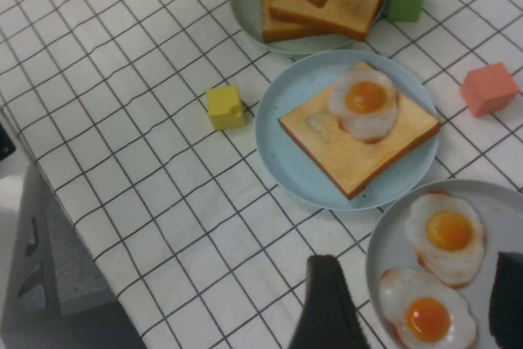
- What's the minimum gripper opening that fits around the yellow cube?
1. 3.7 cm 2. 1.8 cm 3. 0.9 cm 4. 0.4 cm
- 1
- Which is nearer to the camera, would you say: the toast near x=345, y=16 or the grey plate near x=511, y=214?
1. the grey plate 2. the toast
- 1
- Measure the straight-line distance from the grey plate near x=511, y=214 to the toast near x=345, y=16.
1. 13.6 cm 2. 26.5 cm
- 2
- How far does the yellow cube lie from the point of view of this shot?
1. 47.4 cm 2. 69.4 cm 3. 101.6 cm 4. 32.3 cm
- 1
